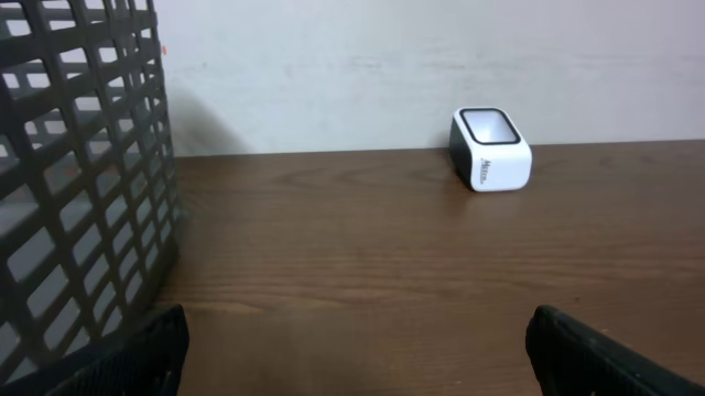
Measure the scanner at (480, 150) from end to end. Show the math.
Physical size ≈ 11.8 cm
Endpoints: (448, 150), (531, 150)
Apparent size = 531 - 448 = 83 px
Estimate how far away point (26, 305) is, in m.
0.158
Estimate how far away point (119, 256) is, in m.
0.243
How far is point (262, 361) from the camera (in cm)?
27.3
